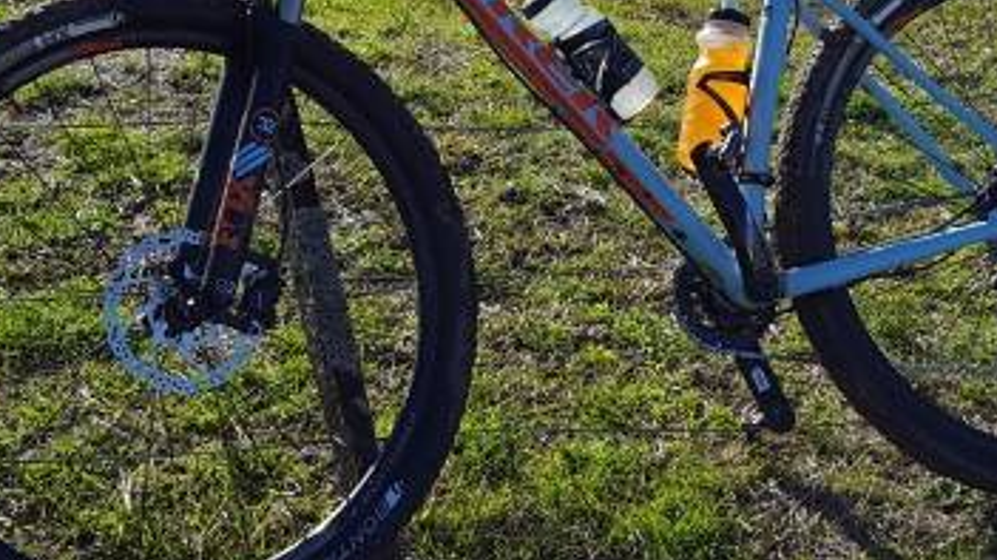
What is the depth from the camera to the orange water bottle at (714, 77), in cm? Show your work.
Opposite edges: (721, 1), (695, 171)
Physical size across the line of sight ≈ 36.3 cm
Size in pixels = sqrt((721 - 695)^2 + (171 - 1)^2) = 172 px
Focal length ≈ 1730 px
Distance = focal length * physical size / size in pixels = 1730 * 36.3 / 172 = 365.1 cm
